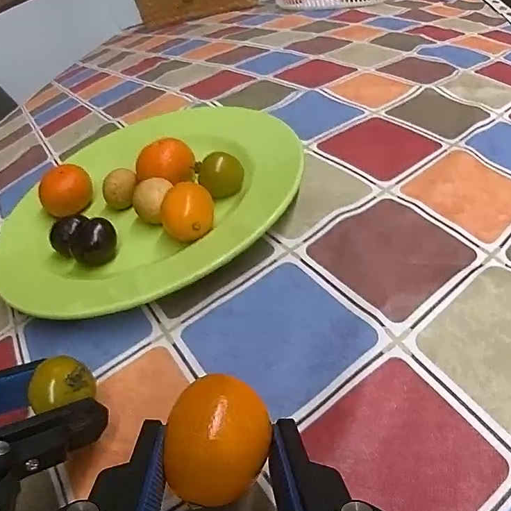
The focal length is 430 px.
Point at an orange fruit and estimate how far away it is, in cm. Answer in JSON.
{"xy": [217, 440], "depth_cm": 10.8}
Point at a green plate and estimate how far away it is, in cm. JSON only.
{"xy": [87, 296], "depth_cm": 21.1}
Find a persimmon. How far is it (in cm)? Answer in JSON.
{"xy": [61, 383], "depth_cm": 15.2}
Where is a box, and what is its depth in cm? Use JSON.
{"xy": [196, 3], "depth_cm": 72.5}
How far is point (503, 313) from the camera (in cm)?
15.9
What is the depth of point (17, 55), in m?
1.15
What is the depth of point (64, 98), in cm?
57.5
